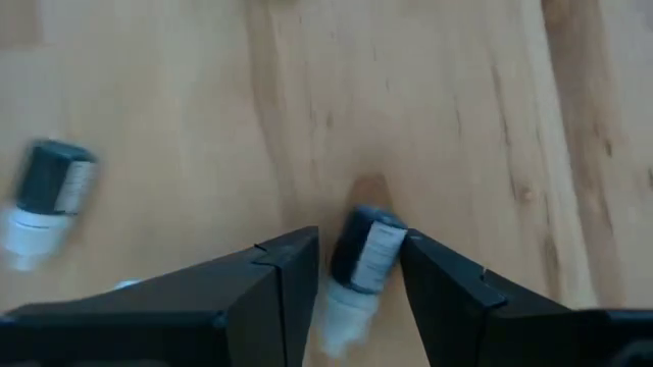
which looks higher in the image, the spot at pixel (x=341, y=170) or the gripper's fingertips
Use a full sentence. In the image, the spot at pixel (x=341, y=170) appears higher than the gripper's fingertips.
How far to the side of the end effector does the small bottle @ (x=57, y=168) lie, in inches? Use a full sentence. Measured left/right from the fingertips, the small bottle @ (x=57, y=168) sits 4.1 inches to the left.
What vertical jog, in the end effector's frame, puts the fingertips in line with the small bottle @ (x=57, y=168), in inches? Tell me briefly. The gripper should go 0.8 inches up.
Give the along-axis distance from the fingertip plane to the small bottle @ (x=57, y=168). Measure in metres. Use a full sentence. The small bottle @ (x=57, y=168) lies ahead of the gripper tips, along the gripper axis, by 0.012 metres.
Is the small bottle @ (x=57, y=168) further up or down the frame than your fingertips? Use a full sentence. The small bottle @ (x=57, y=168) is further up in the frame.
